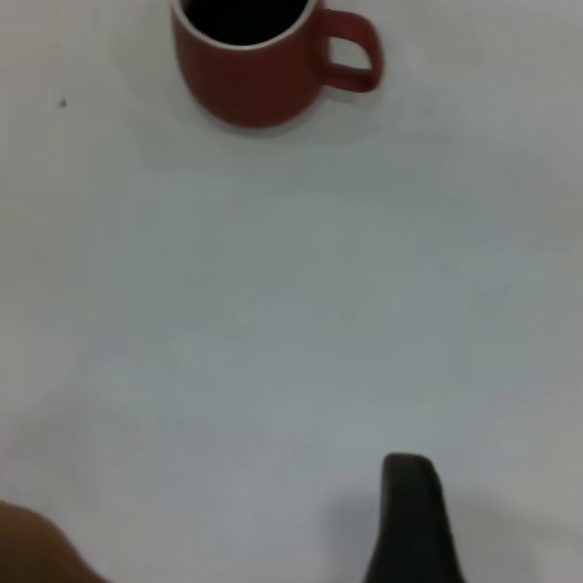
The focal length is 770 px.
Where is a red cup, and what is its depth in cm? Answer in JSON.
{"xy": [255, 85], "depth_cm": 45.2}
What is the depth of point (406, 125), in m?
0.501
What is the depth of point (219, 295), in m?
0.472
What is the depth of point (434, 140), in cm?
49.8
